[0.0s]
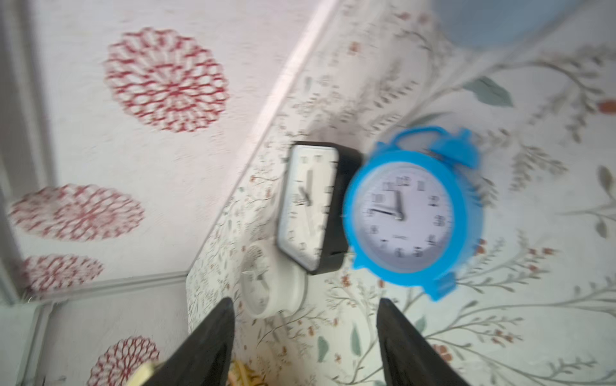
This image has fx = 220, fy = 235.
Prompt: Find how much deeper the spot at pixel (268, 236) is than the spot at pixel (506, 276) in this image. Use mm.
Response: 249

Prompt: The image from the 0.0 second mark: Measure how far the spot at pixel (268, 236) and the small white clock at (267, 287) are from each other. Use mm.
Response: 104

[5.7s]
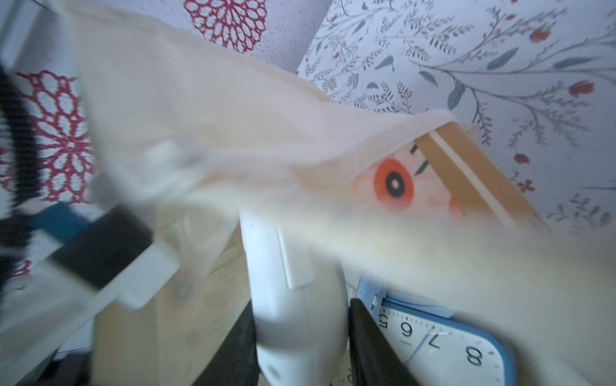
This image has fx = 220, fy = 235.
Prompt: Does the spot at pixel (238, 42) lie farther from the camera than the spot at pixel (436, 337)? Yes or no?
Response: Yes.

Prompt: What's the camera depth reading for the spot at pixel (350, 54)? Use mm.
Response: 403

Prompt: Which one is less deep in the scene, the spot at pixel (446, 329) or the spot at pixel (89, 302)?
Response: spot at pixel (89, 302)

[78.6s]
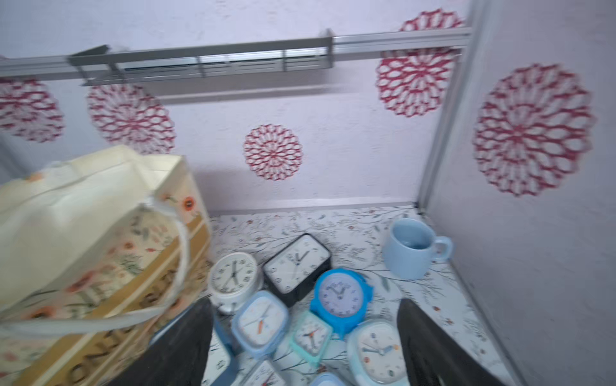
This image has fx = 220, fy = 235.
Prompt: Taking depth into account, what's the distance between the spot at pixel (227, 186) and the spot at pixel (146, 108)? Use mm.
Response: 279

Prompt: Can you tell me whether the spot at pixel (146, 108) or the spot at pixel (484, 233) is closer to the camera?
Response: spot at pixel (484, 233)

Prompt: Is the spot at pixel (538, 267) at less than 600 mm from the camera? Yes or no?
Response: Yes.

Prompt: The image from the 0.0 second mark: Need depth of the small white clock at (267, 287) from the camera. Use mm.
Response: 313

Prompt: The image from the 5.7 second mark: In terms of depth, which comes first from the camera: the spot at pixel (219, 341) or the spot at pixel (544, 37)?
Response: spot at pixel (219, 341)

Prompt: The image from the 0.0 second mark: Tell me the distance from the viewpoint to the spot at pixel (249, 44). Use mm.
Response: 353

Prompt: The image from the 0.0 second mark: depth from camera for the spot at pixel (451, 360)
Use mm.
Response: 175

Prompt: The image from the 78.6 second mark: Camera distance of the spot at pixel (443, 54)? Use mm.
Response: 497

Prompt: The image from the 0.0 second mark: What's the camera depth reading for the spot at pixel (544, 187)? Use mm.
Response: 144

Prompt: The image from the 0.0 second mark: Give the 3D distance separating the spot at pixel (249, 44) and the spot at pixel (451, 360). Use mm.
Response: 447

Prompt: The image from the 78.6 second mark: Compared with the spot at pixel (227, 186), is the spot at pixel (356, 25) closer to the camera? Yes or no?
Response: Yes.

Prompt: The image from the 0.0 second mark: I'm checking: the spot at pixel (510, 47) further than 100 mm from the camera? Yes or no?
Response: Yes.

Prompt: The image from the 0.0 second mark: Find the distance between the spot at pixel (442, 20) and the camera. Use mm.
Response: 200

